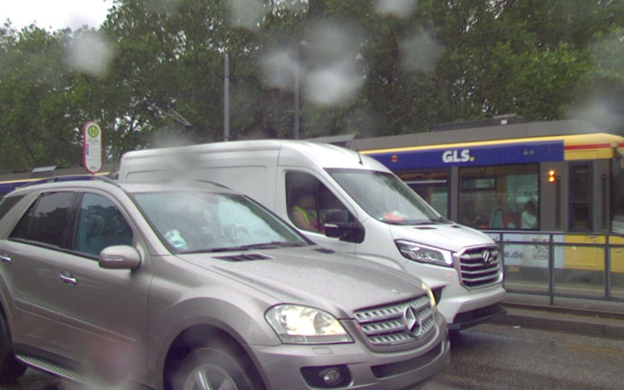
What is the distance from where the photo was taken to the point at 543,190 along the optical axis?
37.6ft

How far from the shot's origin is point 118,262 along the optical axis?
3.76 metres

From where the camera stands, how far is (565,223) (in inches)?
443

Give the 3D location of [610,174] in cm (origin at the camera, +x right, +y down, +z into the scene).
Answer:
(617, -41, 1283)

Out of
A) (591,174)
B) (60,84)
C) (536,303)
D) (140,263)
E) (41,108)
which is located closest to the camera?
(140,263)

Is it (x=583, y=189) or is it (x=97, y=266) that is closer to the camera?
(x=97, y=266)

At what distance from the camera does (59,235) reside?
4.45 m

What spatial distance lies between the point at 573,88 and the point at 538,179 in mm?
20454

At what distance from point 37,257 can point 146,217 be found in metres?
1.18

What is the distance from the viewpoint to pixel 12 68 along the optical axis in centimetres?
6062

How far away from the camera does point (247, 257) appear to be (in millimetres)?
3760

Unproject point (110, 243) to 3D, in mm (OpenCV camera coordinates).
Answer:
(-1543, 357, 4506)

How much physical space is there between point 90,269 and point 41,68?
52.7 meters

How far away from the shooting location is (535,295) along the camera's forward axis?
8.69 meters

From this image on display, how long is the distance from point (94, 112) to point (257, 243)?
1745 inches

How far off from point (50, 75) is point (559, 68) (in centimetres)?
4143

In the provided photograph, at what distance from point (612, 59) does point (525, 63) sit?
13.4 ft

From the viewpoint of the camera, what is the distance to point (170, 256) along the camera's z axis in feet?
12.3

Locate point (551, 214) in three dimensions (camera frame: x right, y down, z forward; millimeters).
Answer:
(4441, 364, 11422)

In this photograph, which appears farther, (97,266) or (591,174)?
(591,174)

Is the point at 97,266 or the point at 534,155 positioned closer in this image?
the point at 97,266

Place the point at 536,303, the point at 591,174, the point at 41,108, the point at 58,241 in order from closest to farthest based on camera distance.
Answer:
the point at 58,241 < the point at 536,303 < the point at 591,174 < the point at 41,108

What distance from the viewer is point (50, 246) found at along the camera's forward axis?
4657 millimetres
